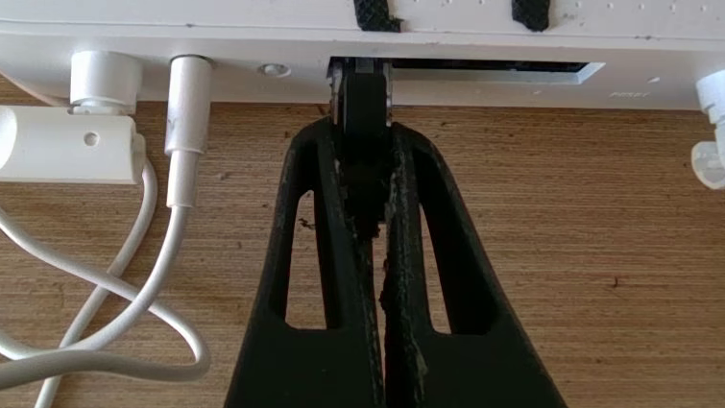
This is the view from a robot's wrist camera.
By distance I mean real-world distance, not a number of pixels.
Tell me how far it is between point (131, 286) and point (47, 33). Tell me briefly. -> That's roughly 6.5 centimeters.
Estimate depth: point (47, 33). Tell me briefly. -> Estimated at 11.1 centimeters.
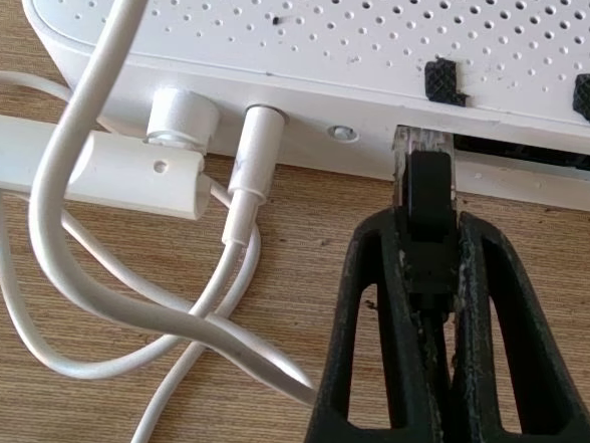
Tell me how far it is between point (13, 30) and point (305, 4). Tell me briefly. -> That's roughly 8.8 centimeters.
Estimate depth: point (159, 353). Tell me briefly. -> Estimated at 14.8 centimeters.
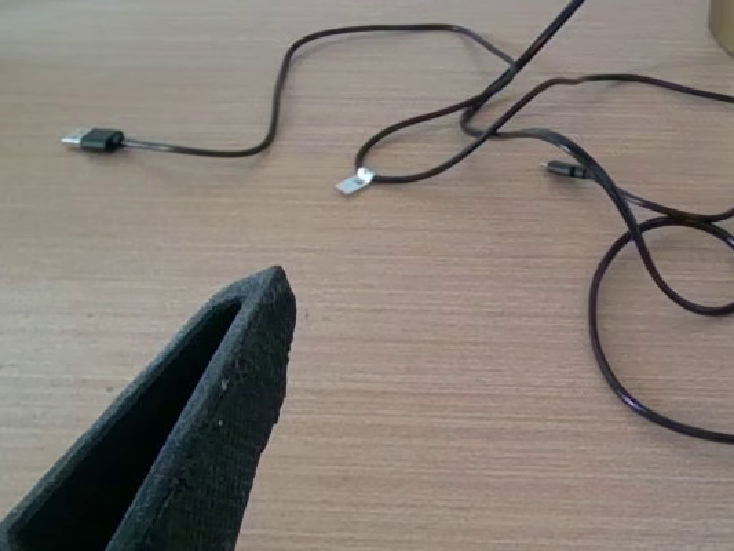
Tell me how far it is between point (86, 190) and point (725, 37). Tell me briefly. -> That's roughly 35.8 centimeters.
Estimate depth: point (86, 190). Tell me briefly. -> Estimated at 48.8 centimeters.
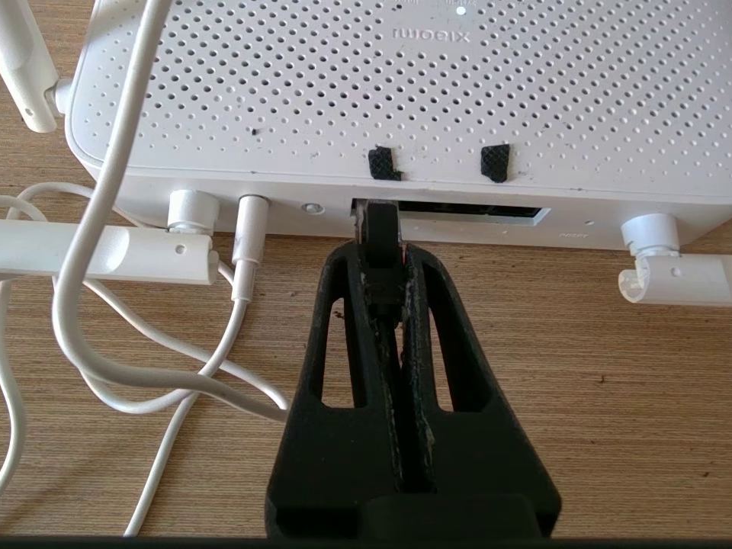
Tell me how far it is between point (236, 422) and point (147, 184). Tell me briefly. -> That's roughly 7.5 centimeters.
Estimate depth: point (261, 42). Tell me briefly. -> Estimated at 15.3 centimeters.
